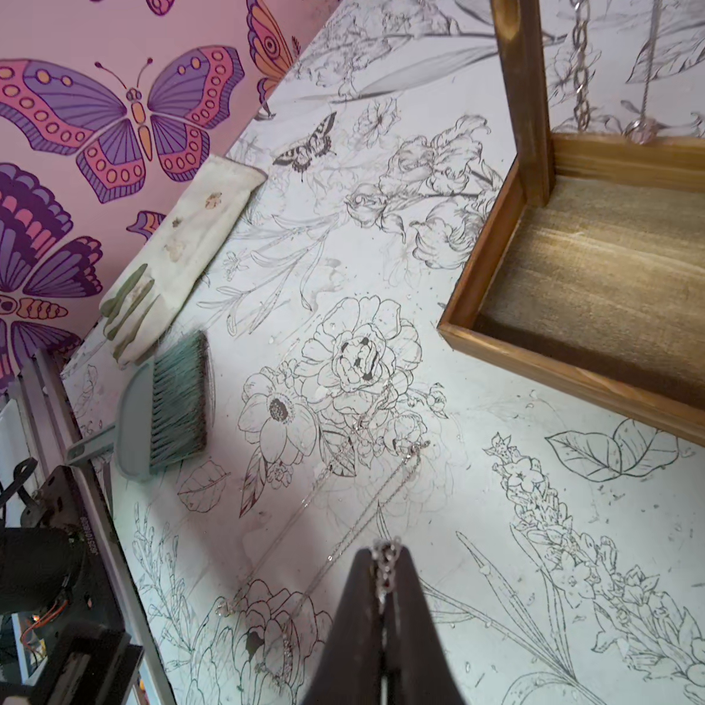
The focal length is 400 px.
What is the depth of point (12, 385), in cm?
55.2
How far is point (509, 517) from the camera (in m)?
0.233
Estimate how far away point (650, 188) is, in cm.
26.1
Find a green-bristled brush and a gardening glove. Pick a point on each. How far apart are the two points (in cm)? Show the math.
Green-bristled brush: at (161, 415), depth: about 38.5 cm
Gardening glove: at (153, 287), depth: about 47.2 cm
Gap in the image plane: about 14.0 cm
Depth gap = 47.2 - 38.5 = 8.7 cm
Straight-line distance = sqrt(gap in the image plane^2 + depth gap^2) = sqrt(14.0^2 + 8.7^2) = 16.5 cm
